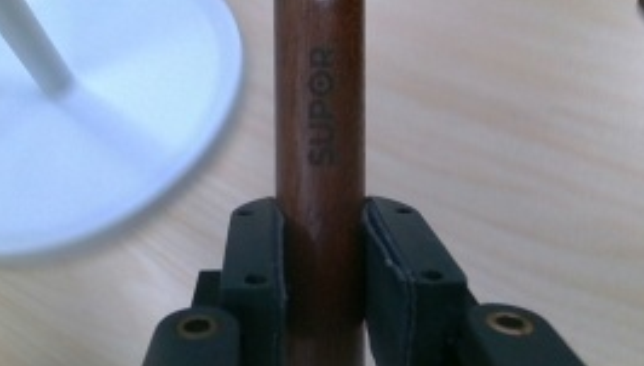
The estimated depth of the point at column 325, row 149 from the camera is 9.3 centimeters.
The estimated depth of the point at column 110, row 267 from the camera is 22.9 centimeters.
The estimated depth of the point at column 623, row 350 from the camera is 19.5 centimeters.
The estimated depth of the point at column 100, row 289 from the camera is 22.3 centimeters.
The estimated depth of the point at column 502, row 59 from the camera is 27.8 centimeters.
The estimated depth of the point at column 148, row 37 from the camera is 29.7 centimeters.
